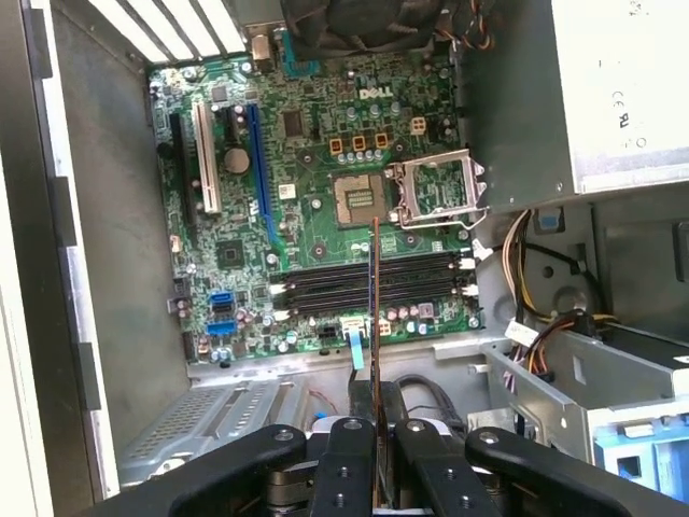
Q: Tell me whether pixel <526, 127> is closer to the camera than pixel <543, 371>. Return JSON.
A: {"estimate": true}
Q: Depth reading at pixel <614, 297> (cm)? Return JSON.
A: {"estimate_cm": 34.0}
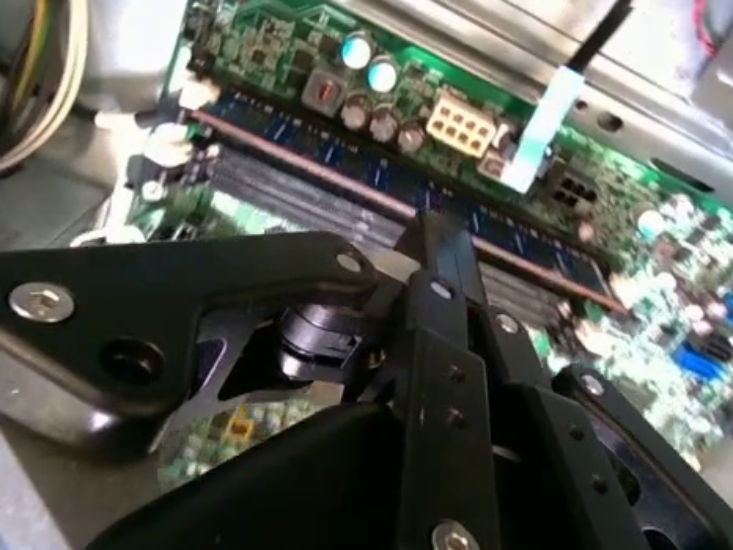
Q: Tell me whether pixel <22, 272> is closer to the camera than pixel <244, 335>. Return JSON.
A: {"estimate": true}
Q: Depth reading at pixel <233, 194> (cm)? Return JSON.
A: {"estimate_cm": 20.6}
